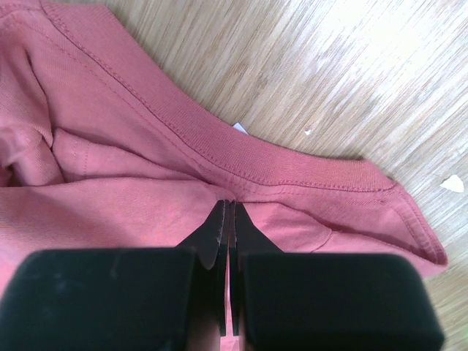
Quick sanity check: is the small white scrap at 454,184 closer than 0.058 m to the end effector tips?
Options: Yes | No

No

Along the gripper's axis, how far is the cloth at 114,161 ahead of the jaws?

0.024 m

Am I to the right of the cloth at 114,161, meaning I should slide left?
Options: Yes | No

Yes

